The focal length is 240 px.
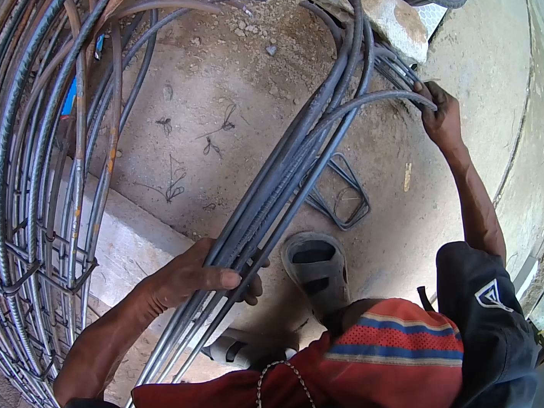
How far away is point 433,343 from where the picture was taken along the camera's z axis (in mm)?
108

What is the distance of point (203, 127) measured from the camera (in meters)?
0.359

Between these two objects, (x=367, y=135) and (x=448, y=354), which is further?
(x=367, y=135)

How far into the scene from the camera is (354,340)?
126 millimetres

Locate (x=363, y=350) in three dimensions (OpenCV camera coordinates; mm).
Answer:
(58, 91, 119)

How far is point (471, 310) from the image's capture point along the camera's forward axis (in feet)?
0.453

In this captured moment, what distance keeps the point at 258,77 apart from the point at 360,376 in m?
0.394

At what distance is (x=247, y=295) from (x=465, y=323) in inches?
9.33

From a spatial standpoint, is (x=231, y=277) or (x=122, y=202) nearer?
(x=231, y=277)

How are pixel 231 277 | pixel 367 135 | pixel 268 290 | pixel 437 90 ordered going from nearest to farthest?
1. pixel 231 277
2. pixel 437 90
3. pixel 367 135
4. pixel 268 290

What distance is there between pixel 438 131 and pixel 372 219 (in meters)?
0.232

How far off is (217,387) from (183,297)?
153 mm

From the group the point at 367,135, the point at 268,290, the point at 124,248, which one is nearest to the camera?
the point at 124,248

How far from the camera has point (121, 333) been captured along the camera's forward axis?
18.0 centimetres

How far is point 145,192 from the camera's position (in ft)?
1.239

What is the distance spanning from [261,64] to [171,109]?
0.163 metres

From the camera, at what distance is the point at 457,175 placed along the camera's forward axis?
0.907ft

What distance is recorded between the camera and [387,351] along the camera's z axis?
0.114 m

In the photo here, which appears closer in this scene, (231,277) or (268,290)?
(231,277)

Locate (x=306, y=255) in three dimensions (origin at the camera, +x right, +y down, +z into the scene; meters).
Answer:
(0.067, 0.097, 0.442)

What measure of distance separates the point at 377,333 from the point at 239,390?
223mm

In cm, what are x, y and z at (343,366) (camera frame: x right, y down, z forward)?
(4.6, 10.3, 12.0)

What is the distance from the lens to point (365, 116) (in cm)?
38.7
